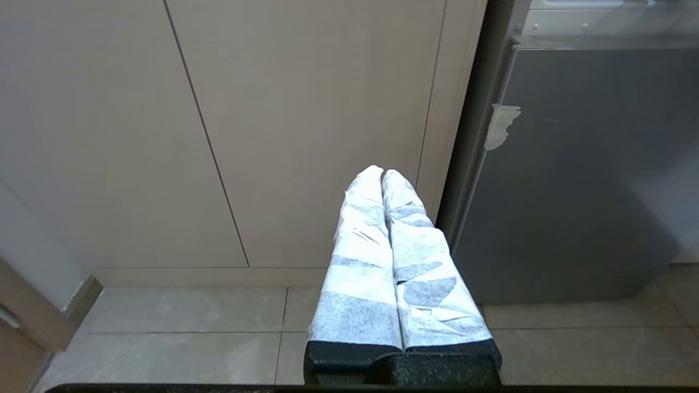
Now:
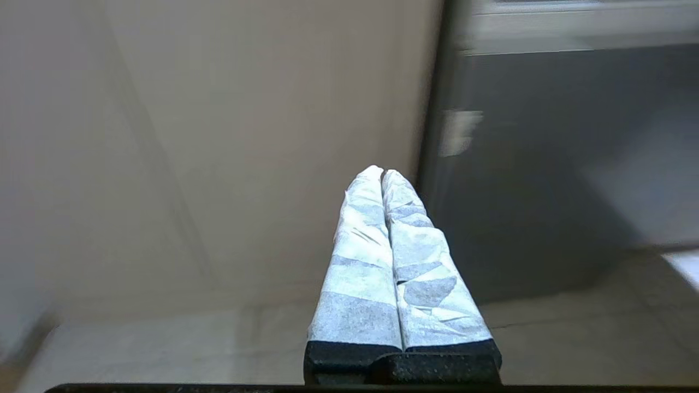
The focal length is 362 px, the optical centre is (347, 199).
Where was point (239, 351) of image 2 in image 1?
[267, 329]
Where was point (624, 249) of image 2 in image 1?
[664, 259]
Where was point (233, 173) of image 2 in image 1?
[274, 157]
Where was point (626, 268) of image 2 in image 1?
[666, 281]
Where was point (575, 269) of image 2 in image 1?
[609, 277]
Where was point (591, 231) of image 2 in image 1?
[629, 238]
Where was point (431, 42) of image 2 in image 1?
[475, 38]
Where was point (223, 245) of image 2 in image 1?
[259, 226]
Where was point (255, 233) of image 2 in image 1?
[290, 217]
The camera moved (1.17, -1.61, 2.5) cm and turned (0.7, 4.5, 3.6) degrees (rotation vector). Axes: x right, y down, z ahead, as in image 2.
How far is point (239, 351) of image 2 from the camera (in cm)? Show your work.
Same point in image 1: (267, 329)
Lens distortion: small
With the camera's turn undone = (267, 329) rotated by (-0.7, -4.5, -3.6) degrees = (245, 342)
Shift in y = 342 - 351 = -9 px, too small to triangulate
Depth ≈ 100.3 cm
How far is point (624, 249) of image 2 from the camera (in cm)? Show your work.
Same point in image 1: (664, 259)
Lens distortion: small
With the camera's turn undone = (664, 259) rotated by (-0.7, -4.5, -3.6) degrees = (620, 242)
Shift in y = 242 - 249 = -7 px, too small to triangulate
Depth ≈ 99.2 cm
